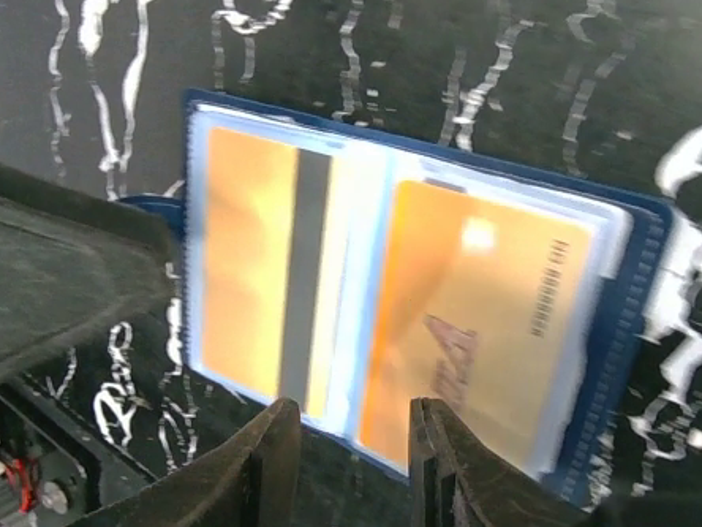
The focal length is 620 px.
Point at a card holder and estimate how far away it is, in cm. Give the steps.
Position in the image: (373, 269)
Opposite edges: (359, 451), (432, 146)
Span in pixels = √((432 - 359)² + (451 - 146)²) = 314 px
True span ≈ 9.8 cm
Depth = focal length × true span / span in pixels = 620 × 9.8 / 314 = 19.4 cm
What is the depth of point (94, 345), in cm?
28.9
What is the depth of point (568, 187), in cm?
15.0
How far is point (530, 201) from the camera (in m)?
0.150
